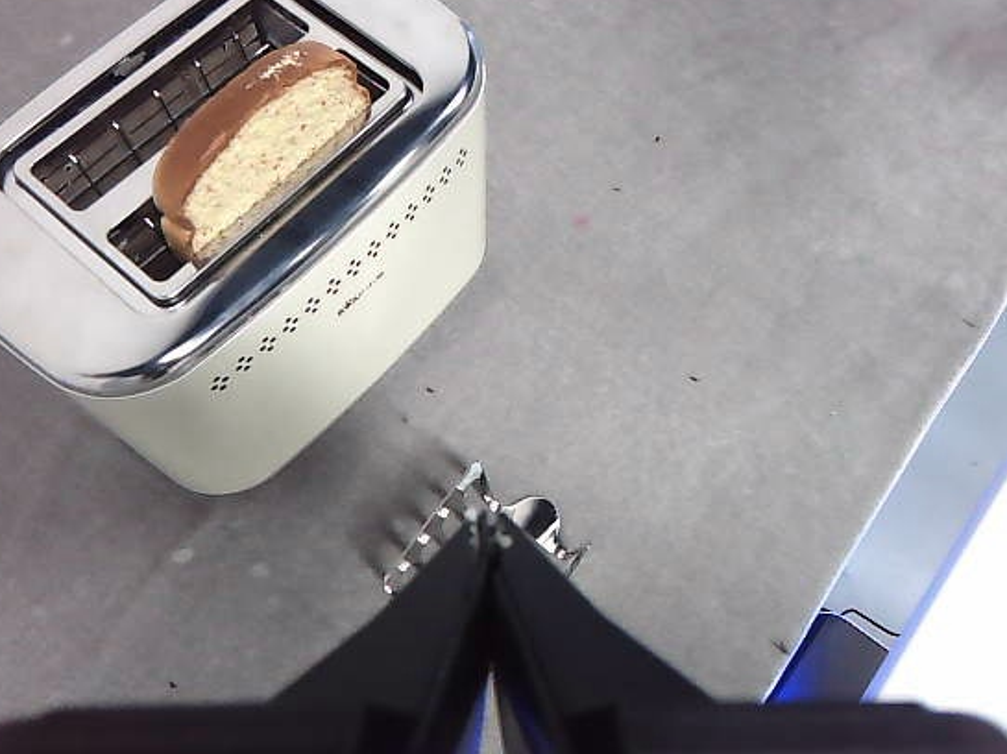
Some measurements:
I'm about to grab the toaster. How wide is it?
A) 529 millimeters B) 250 millimeters
B

